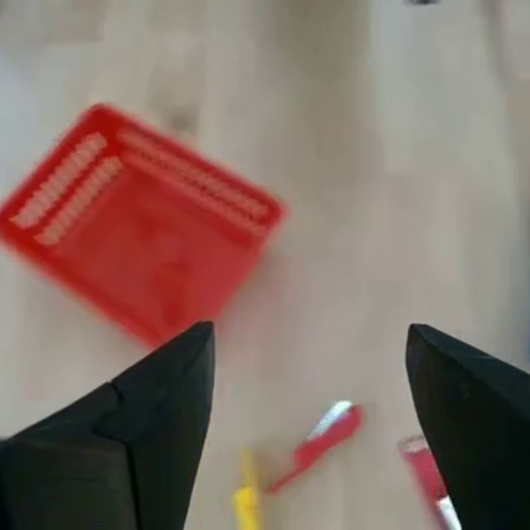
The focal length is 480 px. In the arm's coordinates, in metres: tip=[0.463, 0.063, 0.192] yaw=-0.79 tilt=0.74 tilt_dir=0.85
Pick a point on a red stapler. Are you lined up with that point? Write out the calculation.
Red stapler: pixel (317, 440)
Spot straight below the gripper: (305, 416)
Offset right in the image: about 0.006 m
Offset up in the image: about -0.015 m
Image right, in the arm's axes = (cos(yaw), sin(yaw)) = (cos(-0.79), sin(-0.79)) = (0.704, -0.710)
Image up, in the arm's axes = (-sin(yaw), cos(yaw)) = (0.710, 0.704)
Move = offset right * image right + offset up * image up = 0.006 * (0.704, -0.710) + (-0.015) * (0.710, 0.704) = (-0.006, -0.015) m
Target = tip + move = (0.463, 0.063) + (-0.006, -0.015) = (0.457, 0.048) m
Distance to move = sqrt((-0.006)^2 + (-0.015)^2) = 0.016 m
Lined up (within 0.02 m)? 0.016 < 0.02, so yes
